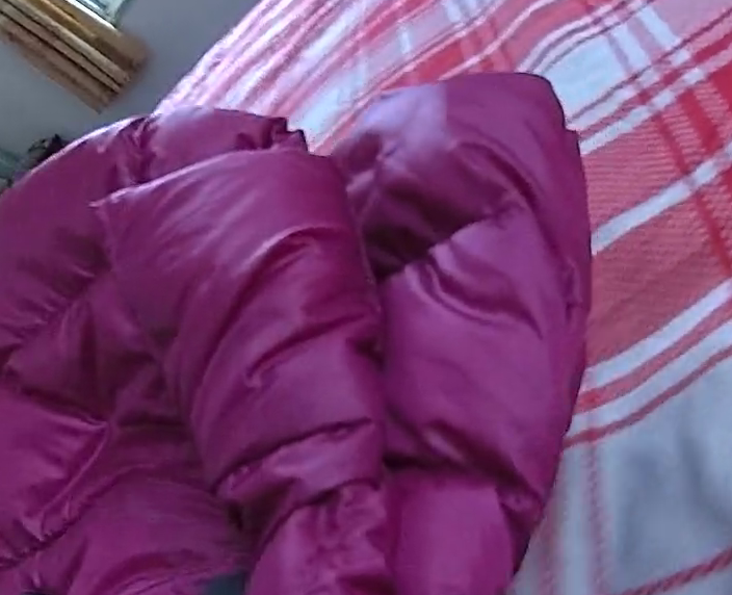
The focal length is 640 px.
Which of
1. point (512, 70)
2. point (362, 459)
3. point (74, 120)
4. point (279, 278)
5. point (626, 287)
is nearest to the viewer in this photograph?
point (362, 459)

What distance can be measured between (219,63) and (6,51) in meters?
1.710

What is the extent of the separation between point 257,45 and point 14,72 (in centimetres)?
194.8

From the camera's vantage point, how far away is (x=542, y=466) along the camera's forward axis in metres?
0.100

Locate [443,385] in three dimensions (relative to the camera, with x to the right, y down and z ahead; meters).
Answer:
(0.013, 0.015, 0.107)

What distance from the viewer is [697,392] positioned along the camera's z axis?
12.9cm

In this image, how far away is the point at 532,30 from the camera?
0.282 m

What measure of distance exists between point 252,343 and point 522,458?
2.04 inches

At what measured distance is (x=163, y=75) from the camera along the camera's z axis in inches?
88.42

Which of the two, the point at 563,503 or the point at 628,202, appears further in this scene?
the point at 628,202

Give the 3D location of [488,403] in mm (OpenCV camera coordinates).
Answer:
(20, 17, 103)

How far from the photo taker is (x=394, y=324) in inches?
4.66

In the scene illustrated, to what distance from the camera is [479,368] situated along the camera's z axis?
0.107 m

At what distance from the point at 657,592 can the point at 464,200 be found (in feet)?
0.289

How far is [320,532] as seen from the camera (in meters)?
0.093

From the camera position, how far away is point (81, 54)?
2066mm

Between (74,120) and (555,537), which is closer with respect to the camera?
(555,537)

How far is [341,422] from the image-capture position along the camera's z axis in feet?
0.339

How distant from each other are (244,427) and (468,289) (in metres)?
0.047

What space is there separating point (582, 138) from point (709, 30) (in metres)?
0.065

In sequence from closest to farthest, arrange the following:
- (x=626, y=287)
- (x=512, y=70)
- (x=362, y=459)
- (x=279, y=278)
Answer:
(x=362, y=459), (x=279, y=278), (x=626, y=287), (x=512, y=70)

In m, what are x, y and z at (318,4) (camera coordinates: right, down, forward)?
(-0.055, -0.362, 0.726)

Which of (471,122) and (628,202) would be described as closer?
(471,122)
